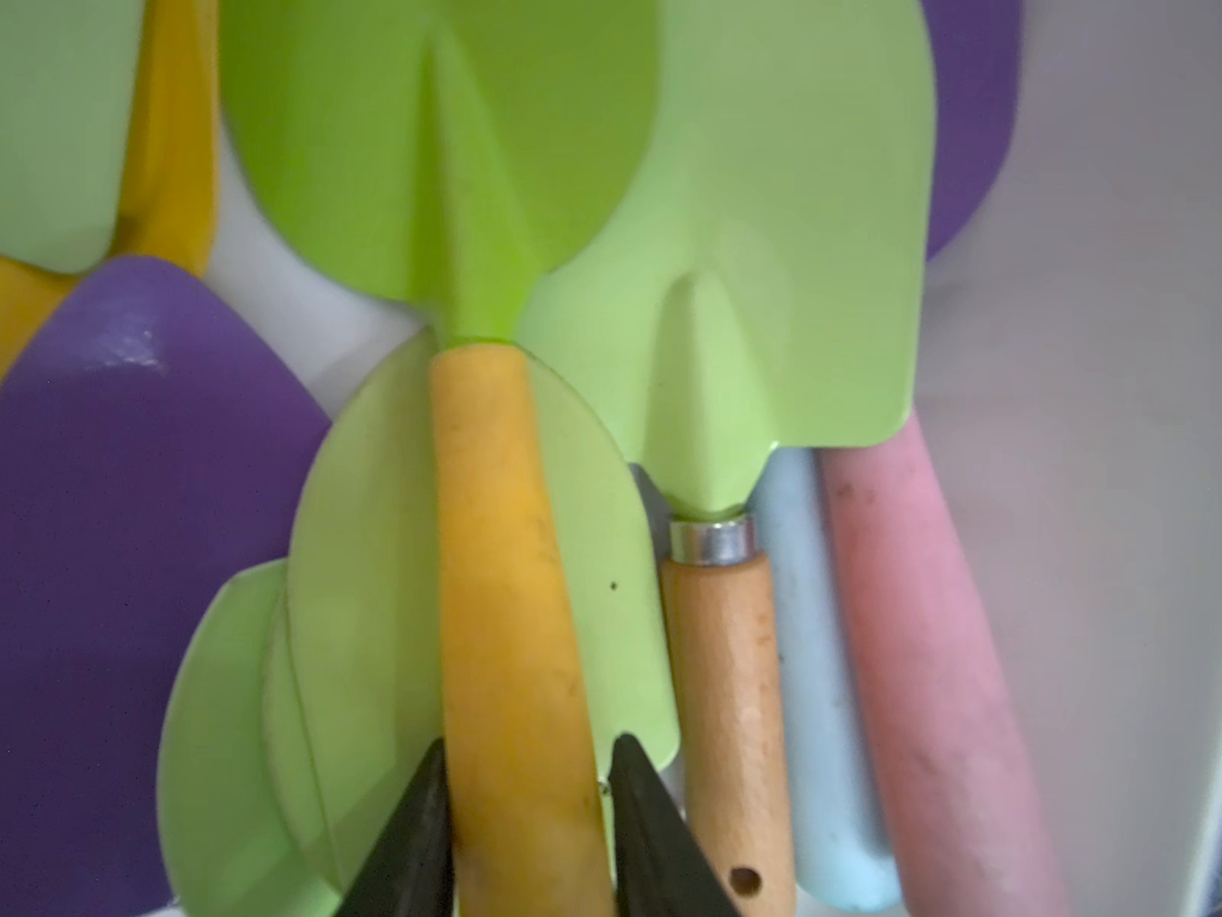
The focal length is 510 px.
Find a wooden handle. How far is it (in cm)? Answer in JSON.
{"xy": [720, 600], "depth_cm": 10.4}
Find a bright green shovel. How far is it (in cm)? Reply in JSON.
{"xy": [440, 131], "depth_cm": 8.3}
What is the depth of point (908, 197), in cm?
7.9
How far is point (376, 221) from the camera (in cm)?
8.6
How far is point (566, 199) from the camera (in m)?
0.089
